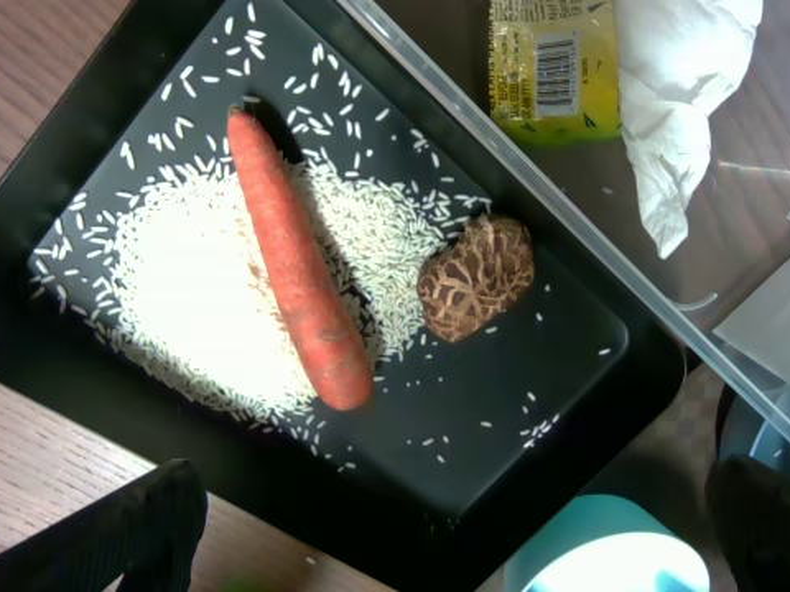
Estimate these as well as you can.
- length (the carrot) (mm): 132
- proximity winner the light-blue cup vs the carrot: carrot
- the black tray camera distance (mm): 308
- object width the carrot (mm): 22
- distance between the light-blue cup seen at (603, 550) and the black tray seen at (423, 520) (mm): 102
